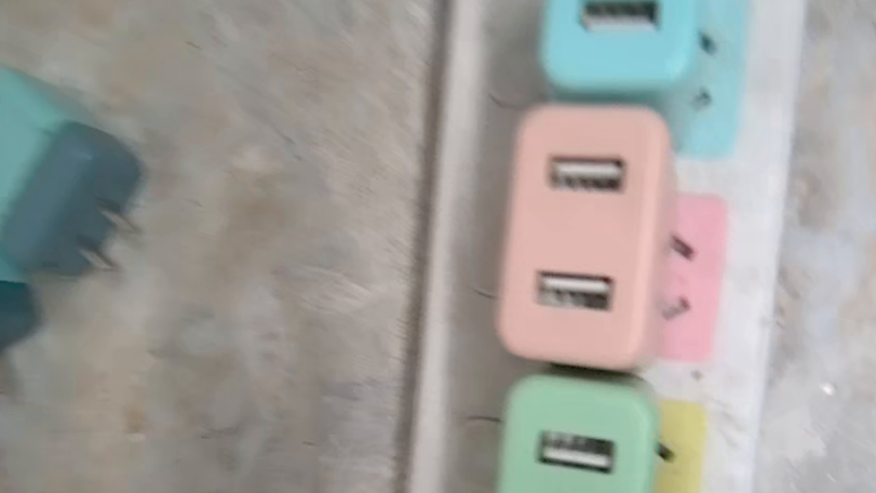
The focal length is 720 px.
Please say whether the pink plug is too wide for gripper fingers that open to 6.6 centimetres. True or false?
False.
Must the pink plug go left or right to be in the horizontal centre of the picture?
left
